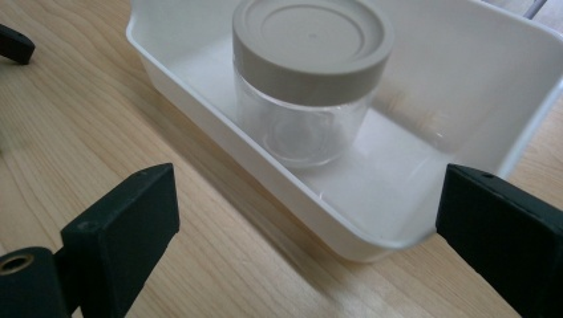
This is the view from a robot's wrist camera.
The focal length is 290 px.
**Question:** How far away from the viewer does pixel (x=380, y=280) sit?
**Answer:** 15.9 cm

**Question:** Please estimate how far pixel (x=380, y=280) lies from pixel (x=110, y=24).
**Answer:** 32.7 cm

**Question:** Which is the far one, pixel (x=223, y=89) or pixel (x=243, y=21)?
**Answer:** pixel (x=223, y=89)

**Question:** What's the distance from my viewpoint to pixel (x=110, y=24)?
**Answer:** 28.5 cm

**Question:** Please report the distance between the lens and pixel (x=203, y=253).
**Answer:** 16.2 cm

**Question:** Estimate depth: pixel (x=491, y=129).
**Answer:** 18.1 cm

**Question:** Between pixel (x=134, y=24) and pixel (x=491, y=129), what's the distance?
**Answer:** 24.5 cm

